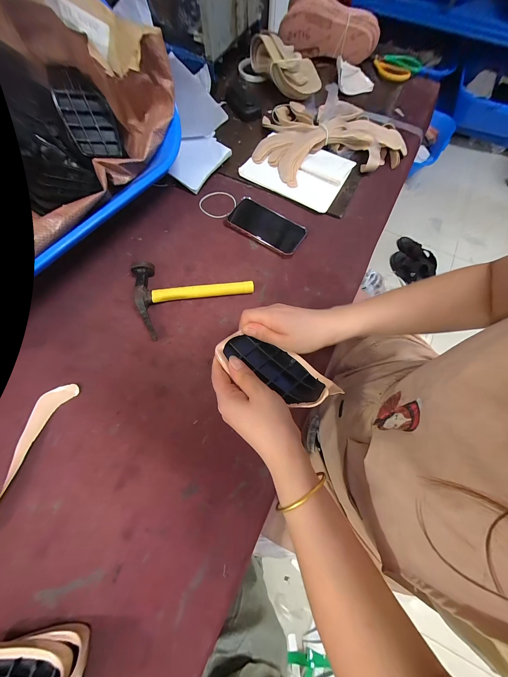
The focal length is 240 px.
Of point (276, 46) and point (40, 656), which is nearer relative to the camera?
point (40, 656)

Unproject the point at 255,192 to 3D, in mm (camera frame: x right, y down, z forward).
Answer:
(2, -301, 487)

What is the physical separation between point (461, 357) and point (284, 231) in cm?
36.3

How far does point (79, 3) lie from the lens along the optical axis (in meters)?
0.340

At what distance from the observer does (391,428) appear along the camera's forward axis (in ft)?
0.760

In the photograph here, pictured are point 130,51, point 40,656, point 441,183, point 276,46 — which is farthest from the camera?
point 441,183

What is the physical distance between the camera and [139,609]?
0.278 meters

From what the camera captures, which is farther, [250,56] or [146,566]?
[250,56]

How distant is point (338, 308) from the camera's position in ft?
0.996

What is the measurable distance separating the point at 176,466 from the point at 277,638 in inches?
28.99

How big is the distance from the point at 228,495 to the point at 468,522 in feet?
0.851

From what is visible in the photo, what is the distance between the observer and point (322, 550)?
190 mm

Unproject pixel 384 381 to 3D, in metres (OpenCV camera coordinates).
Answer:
(0.190, 0.063, 0.345)

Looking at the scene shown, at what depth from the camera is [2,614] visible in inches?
10.65

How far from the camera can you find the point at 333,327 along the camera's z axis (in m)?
0.280

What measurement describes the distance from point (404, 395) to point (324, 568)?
17.6cm

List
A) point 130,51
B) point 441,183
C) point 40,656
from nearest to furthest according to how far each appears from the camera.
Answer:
point 40,656
point 130,51
point 441,183

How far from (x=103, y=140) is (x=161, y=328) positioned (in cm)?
37.3

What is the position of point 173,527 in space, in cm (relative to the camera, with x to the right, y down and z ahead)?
(-10.2, 24.1, 30.1)

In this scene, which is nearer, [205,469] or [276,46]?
[205,469]

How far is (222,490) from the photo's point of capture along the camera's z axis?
315mm

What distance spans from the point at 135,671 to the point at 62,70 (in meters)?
0.836

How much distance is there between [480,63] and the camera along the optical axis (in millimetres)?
1433
